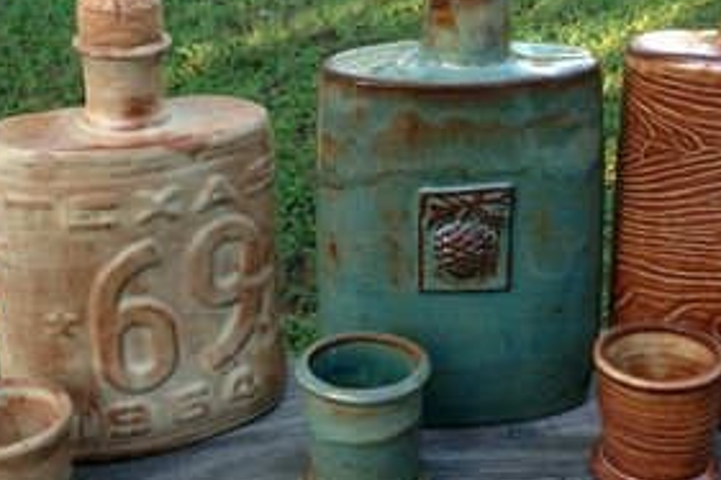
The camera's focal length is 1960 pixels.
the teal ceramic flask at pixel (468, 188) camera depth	0.666 m
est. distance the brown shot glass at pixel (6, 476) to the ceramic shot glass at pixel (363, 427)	0.114 m
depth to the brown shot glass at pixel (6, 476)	0.620 m
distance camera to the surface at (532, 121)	0.664 m
